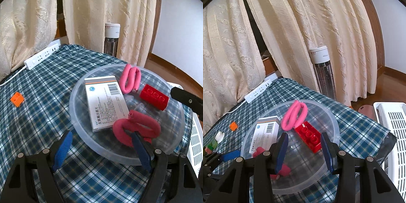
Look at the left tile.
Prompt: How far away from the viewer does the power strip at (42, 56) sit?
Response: 32.4 centimetres.

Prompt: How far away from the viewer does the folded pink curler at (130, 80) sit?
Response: 20.2 centimetres.

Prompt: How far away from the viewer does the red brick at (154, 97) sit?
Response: 17.9 centimetres.

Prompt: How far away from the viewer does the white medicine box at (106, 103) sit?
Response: 15.7 centimetres.

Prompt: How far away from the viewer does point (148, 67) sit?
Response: 175.0 centimetres.

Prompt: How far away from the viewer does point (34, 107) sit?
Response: 18.1 centimetres.

